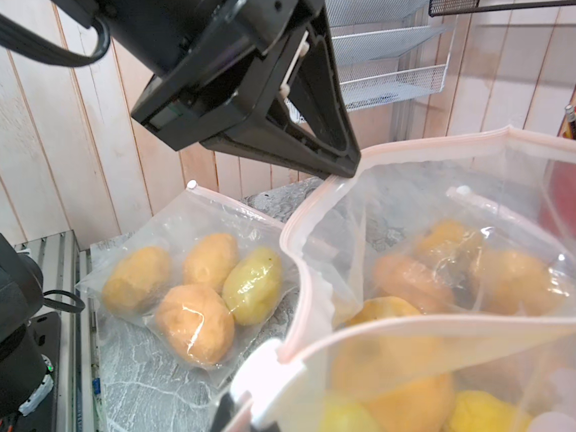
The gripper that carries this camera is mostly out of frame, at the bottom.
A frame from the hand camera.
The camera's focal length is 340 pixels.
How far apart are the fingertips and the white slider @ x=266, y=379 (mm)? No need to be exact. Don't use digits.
Twenty millimetres.

